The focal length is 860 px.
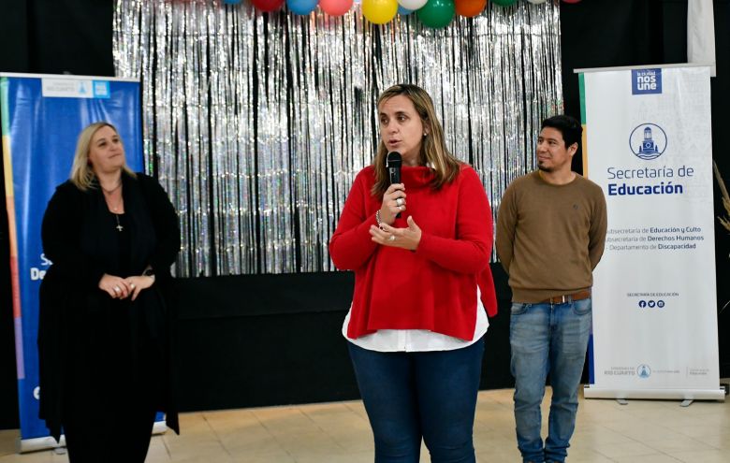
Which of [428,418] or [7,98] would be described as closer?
[428,418]

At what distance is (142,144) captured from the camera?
201 inches

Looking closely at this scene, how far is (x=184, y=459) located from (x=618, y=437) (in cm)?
230

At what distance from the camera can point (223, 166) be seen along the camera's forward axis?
558cm

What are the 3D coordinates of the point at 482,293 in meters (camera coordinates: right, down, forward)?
(0.36, 0.19, 2.61)

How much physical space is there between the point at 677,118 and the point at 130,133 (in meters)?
3.36

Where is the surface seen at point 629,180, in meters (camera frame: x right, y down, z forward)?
(1.68, -0.33, 5.49)

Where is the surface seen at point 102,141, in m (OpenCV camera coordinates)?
(-1.06, -0.36, 3.49)

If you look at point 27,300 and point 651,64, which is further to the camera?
point 651,64

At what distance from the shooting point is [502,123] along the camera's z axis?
6039 millimetres

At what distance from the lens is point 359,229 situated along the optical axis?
2.36m

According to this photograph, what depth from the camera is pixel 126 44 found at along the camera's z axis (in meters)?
5.40

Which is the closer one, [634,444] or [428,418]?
[428,418]

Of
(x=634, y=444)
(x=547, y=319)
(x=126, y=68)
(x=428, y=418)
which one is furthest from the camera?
(x=126, y=68)

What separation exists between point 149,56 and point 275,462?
2.67 meters

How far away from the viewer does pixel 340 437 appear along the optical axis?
4852 millimetres

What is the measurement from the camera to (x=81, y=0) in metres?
5.35

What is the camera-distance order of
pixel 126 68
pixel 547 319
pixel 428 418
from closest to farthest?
pixel 428 418
pixel 547 319
pixel 126 68

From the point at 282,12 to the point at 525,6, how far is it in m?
1.72

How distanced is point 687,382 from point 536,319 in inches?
86.7

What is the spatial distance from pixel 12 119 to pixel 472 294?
3.26 m

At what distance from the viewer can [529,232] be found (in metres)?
3.83

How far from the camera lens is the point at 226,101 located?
5.59m
